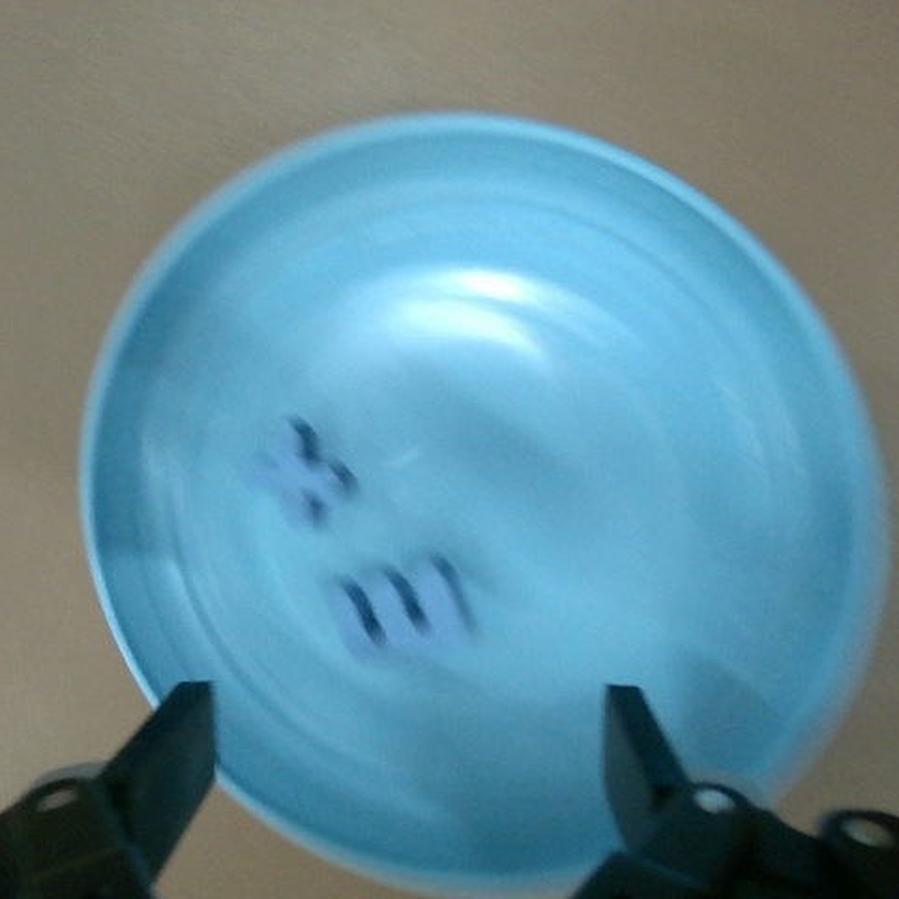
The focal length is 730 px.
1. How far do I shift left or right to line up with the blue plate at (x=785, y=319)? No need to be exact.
right by 8 cm
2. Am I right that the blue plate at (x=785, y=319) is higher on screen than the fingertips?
yes
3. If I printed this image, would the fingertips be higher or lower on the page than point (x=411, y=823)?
higher
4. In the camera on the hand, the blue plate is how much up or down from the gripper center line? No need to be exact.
up by 9 cm
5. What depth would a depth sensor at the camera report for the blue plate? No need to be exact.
about 16 cm
